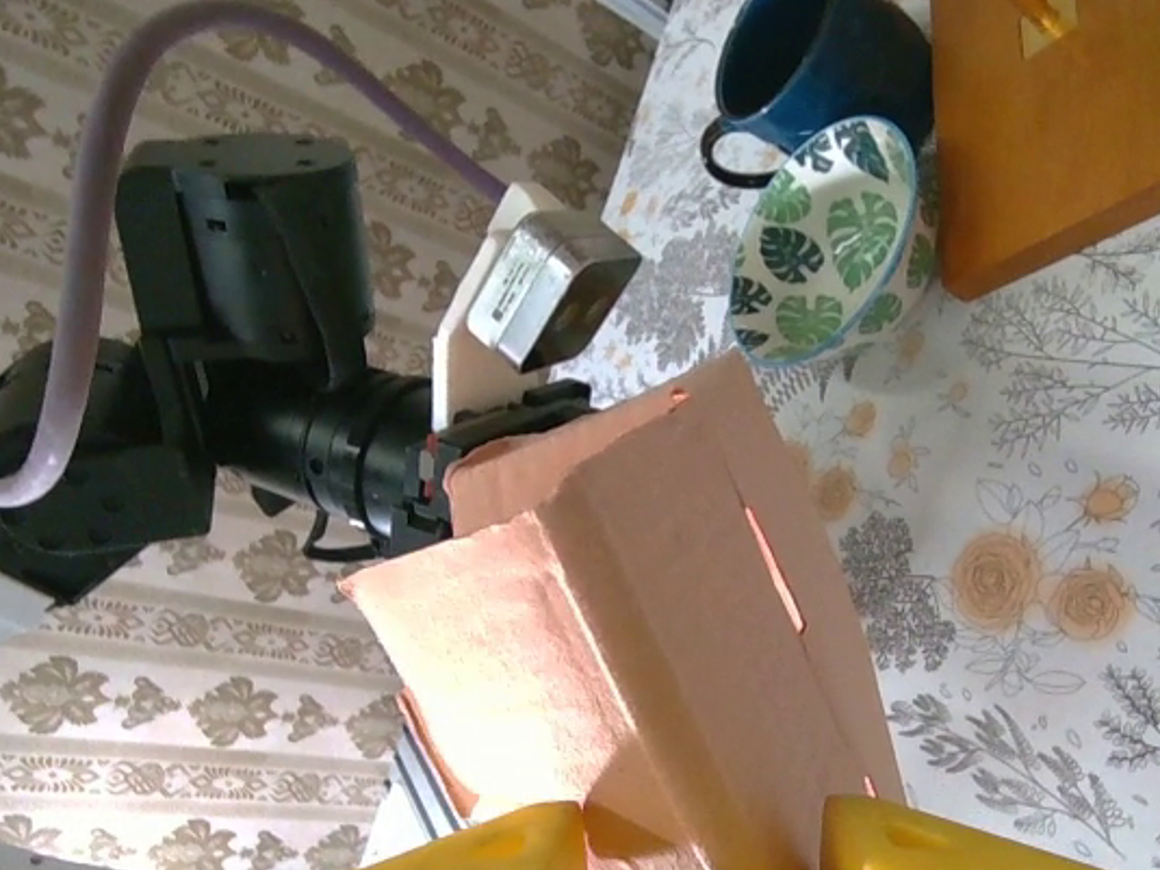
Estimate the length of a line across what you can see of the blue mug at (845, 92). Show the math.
True size ≈ 11.0 cm
Opposite edges: (716, 92), (931, 92)
Size in pixels = 931 − 716 = 215 px
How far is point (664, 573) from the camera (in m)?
0.086
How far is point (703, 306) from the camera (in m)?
0.571
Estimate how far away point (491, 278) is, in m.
0.241
